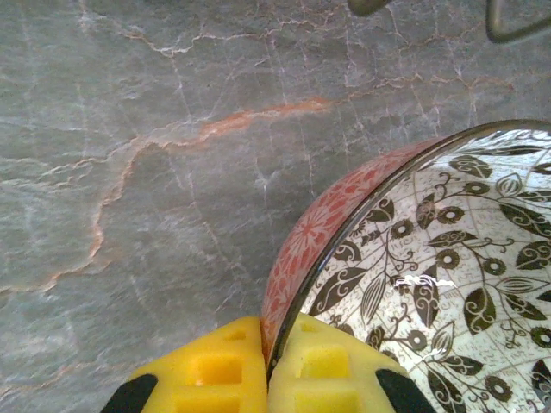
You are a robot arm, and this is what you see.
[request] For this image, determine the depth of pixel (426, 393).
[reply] Approx. 13.3 centimeters
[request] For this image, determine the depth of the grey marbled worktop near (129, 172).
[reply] Approx. 11.4 centimeters
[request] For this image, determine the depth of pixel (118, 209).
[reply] Approx. 11.4 centimeters
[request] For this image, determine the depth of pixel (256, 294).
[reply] Approx. 13.3 centimeters
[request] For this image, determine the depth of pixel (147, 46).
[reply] Approx. 11.3 centimeters
